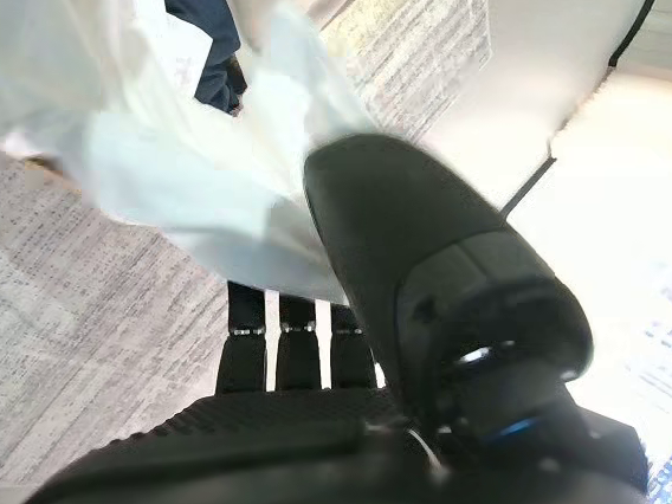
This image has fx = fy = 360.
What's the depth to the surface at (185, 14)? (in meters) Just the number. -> 0.445
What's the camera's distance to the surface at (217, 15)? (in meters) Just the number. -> 0.481
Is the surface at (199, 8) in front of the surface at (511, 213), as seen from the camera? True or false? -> true
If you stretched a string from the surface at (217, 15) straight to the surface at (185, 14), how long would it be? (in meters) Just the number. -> 0.050
